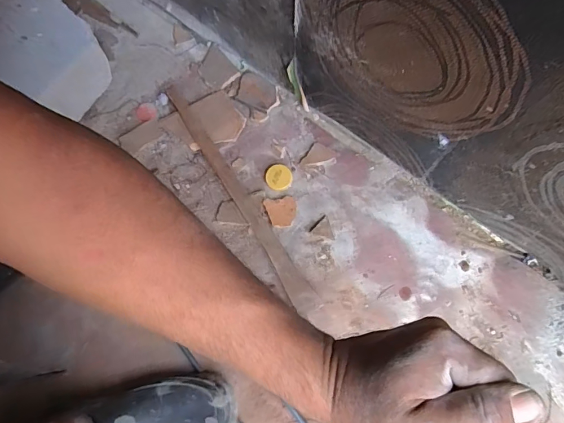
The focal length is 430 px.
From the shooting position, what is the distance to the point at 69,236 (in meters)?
0.227

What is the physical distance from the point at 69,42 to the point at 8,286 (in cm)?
34.9

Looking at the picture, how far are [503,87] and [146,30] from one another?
22.75 inches

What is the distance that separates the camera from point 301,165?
2.124ft

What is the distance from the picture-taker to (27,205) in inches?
8.61

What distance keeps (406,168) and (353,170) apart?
0.078 metres

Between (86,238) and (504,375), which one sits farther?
(504,375)

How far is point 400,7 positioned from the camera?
393 millimetres

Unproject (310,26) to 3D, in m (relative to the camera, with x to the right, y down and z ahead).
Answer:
(0.034, -0.219, 0.505)

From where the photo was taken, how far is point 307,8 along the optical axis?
0.482 meters

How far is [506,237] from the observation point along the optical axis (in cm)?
59.3

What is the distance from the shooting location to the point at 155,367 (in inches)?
22.65

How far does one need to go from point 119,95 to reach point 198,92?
0.132 m

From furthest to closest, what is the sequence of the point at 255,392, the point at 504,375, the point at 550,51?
the point at 255,392, the point at 550,51, the point at 504,375

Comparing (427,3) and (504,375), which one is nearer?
(504,375)

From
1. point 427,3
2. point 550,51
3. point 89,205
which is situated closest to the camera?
point 89,205

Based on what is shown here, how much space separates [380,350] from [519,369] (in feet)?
1.298

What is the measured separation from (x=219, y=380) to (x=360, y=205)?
0.309 metres

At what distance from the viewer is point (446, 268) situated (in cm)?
60.5

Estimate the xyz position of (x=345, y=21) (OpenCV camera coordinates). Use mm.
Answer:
(68, -204, 458)

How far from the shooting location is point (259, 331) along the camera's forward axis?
262 mm

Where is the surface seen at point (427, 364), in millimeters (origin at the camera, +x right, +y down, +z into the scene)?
(85, 90, 251)

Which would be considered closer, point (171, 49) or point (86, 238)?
point (86, 238)
